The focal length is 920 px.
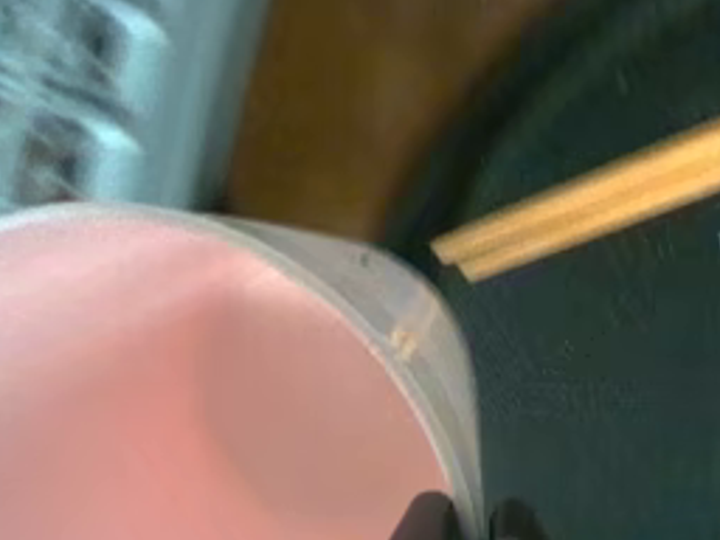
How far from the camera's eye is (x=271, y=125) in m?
0.365

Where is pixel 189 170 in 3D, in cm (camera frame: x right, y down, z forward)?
(-6.1, -3.7, 34.3)

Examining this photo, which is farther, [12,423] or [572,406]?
[572,406]

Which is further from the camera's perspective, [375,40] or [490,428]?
[375,40]

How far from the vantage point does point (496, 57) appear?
311 mm

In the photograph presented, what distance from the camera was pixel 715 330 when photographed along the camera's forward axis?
0.258 m

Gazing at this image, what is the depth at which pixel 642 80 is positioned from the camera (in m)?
0.277

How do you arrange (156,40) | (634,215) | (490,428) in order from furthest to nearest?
(156,40) → (490,428) → (634,215)

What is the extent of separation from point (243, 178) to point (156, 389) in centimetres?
22.7

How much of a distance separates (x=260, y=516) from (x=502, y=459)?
16.2cm

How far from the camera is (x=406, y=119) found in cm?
32.9

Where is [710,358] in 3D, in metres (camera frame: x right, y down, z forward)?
(0.102, 0.026, 0.258)

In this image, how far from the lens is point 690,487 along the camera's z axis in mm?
259

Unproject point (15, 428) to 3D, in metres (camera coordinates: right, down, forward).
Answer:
(-0.049, 0.023, 0.140)

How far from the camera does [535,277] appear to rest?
292mm

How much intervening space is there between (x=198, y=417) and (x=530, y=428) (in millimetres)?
160

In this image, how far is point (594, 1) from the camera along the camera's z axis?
279 mm

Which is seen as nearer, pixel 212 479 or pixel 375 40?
pixel 212 479

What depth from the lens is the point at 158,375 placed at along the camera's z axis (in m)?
0.152

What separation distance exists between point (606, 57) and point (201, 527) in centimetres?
20.4

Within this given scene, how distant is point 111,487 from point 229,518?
0.018m

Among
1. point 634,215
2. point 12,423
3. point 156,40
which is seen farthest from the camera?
point 156,40

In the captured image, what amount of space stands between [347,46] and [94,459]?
9.29 inches
